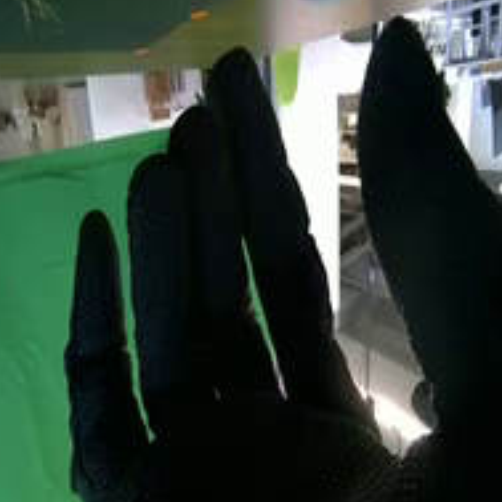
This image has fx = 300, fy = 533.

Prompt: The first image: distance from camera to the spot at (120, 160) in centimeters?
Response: 91.1cm

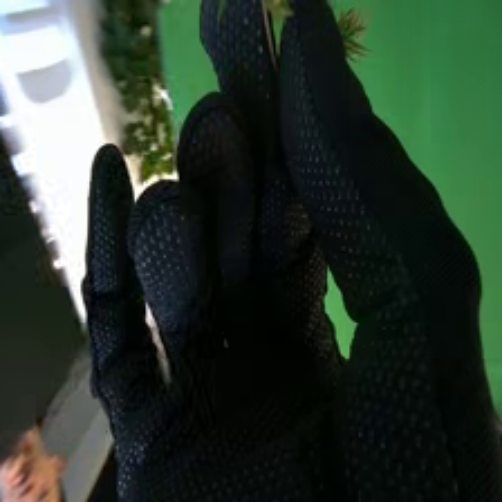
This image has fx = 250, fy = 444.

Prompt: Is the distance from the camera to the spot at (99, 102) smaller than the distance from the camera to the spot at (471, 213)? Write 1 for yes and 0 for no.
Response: 0

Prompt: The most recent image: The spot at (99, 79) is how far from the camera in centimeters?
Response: 266.7cm

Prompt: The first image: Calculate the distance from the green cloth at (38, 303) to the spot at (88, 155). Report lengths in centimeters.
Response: 26.4cm

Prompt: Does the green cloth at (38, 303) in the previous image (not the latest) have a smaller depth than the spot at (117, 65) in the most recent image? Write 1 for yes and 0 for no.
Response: 1

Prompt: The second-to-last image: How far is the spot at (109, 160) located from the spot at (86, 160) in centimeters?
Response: 6.3cm

